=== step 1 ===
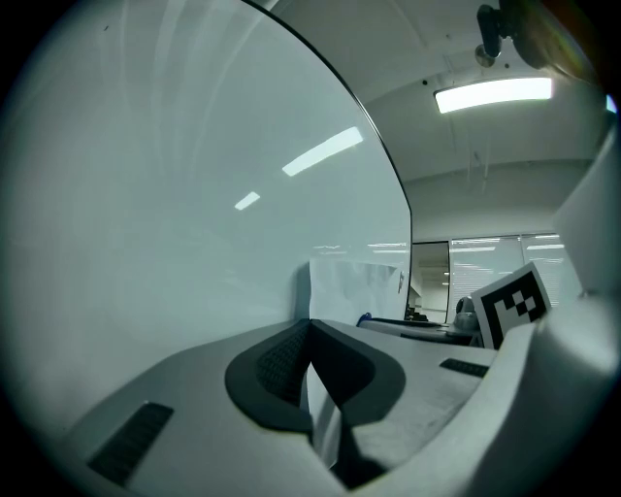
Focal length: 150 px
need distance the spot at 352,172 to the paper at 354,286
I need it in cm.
around 14.2 cm
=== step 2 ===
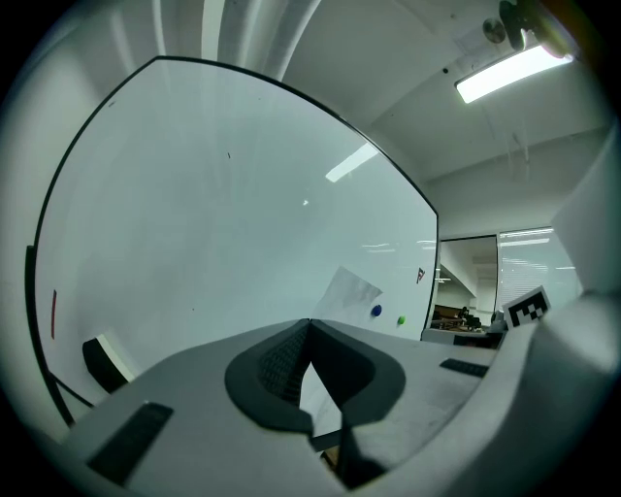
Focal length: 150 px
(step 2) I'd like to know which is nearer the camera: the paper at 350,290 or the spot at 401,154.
the paper at 350,290
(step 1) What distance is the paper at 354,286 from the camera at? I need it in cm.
around 15.9 cm
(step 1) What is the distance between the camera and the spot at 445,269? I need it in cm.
around 213.2 cm
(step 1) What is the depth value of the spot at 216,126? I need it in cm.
around 6.2 cm
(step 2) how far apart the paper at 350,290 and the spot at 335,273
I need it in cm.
around 5.7 cm
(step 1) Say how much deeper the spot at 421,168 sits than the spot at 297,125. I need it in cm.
around 184.6 cm
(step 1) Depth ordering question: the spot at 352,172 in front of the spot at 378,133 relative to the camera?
yes
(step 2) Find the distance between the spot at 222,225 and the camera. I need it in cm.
around 19.5 cm
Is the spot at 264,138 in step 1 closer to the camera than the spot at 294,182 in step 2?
yes
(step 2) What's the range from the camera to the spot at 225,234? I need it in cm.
around 19.7 cm
